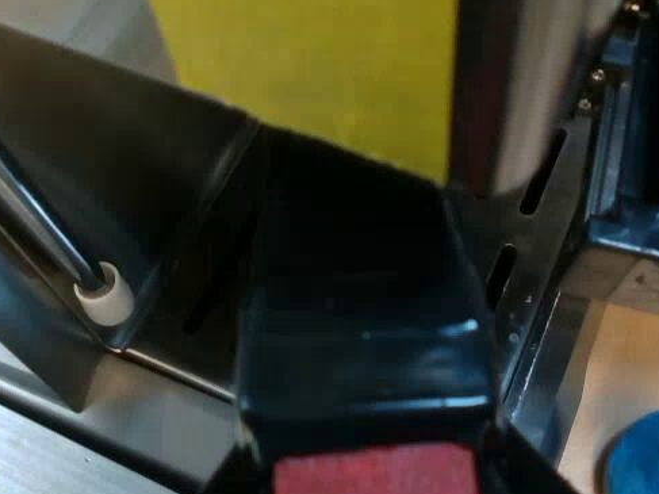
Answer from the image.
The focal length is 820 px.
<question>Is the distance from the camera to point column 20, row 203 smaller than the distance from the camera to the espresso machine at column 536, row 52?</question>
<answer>No</answer>
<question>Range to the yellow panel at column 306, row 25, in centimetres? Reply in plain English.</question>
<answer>The yellow panel at column 306, row 25 lies at roughly 5.8 cm from the camera.</answer>
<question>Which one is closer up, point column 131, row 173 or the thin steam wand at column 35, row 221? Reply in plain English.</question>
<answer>Out of point column 131, row 173 and the thin steam wand at column 35, row 221, closest to the camera is the thin steam wand at column 35, row 221.</answer>
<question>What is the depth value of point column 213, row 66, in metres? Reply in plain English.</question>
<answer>The z-distance from the camera to point column 213, row 66 is 0.068 m.</answer>
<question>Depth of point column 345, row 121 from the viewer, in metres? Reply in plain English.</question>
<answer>From the viewpoint of this photo, point column 345, row 121 is 0.065 m away.</answer>
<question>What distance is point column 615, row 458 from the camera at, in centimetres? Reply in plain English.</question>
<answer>The distance from the camera to point column 615, row 458 is 26.7 cm.</answer>
